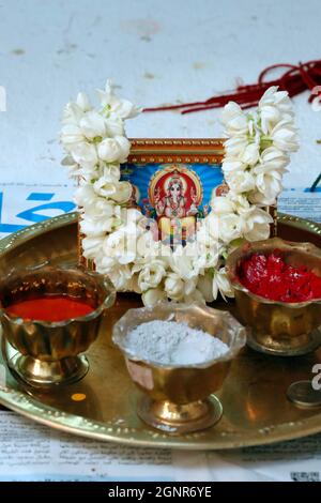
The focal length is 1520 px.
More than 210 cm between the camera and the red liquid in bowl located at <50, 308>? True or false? False
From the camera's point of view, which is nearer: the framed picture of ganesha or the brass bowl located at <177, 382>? brass bowl
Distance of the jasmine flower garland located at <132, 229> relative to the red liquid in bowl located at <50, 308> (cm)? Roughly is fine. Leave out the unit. 8
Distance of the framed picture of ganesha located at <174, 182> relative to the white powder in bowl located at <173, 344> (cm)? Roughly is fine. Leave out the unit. 15
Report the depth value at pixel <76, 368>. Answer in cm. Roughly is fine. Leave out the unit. 97
